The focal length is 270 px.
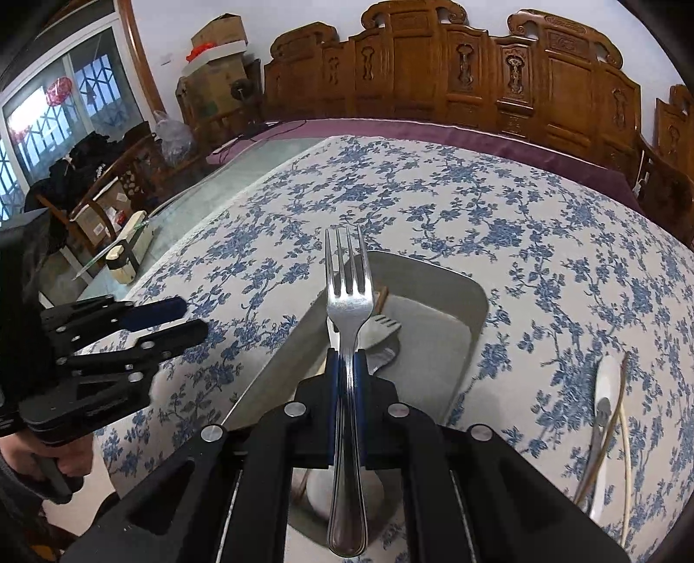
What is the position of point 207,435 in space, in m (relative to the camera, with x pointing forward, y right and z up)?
(0.063, -0.041, -0.042)

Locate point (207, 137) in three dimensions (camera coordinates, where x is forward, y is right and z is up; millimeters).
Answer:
(1283, -850, 958)

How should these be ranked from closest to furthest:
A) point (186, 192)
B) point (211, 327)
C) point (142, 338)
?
1. point (142, 338)
2. point (211, 327)
3. point (186, 192)

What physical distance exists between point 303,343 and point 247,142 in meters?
1.385

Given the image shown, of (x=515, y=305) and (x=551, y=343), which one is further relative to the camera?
(x=515, y=305)

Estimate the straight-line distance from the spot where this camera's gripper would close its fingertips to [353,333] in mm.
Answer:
17

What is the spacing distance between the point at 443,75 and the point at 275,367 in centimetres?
127.0

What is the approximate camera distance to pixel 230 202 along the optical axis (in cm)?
48.2

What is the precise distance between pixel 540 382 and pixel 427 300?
131mm

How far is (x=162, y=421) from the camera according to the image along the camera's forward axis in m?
0.207

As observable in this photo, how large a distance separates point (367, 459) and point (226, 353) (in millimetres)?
227

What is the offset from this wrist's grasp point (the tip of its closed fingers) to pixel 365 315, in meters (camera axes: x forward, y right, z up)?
(0.010, 0.009, 0.024)

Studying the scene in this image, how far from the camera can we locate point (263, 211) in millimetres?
412

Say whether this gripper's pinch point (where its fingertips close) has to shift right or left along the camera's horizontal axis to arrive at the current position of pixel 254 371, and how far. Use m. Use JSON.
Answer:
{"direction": "left", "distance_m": 0.086}

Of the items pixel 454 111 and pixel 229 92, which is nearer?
pixel 454 111

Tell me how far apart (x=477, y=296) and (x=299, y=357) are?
14.6cm

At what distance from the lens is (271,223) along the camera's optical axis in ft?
1.276

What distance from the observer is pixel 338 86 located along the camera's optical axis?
1121mm

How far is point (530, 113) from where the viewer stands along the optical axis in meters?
0.689

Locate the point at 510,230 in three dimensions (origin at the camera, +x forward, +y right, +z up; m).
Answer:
(0.292, 0.214, 0.081)

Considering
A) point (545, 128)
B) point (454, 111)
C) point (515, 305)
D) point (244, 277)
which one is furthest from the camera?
point (454, 111)

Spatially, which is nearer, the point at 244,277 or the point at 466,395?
the point at 466,395

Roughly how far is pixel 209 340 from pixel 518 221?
0.420 metres

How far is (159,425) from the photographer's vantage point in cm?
20.4

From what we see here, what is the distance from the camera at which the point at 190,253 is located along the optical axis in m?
0.395

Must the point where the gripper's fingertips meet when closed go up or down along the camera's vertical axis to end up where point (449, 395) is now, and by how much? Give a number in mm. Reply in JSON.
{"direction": "down", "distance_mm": 45}

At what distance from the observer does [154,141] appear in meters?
0.821
